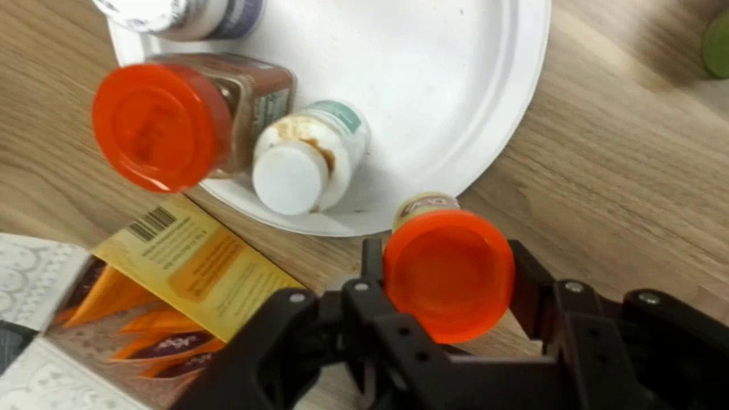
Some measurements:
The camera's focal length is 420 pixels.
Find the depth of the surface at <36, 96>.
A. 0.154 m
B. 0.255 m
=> B
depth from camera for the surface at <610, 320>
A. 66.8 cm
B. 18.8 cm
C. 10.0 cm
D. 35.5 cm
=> C
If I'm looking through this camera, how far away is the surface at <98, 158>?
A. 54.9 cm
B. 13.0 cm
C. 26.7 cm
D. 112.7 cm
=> C
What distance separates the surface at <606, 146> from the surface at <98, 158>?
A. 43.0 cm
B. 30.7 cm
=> B
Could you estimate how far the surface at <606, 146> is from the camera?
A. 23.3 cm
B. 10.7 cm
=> A
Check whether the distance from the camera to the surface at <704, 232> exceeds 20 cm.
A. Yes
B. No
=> A
